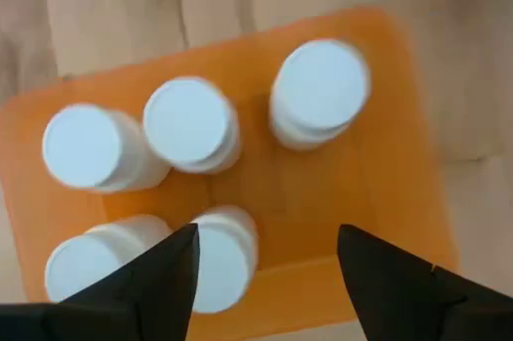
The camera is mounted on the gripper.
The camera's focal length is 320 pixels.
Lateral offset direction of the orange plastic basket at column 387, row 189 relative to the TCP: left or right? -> Going by the photo, right.
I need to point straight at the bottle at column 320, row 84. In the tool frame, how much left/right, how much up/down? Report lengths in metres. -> It's 0.021 metres right and 0.048 metres up.
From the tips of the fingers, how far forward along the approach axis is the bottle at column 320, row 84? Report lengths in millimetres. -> Still 37 millimetres.
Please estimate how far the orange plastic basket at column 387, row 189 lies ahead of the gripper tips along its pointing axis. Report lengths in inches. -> That'd be 3.5 inches.
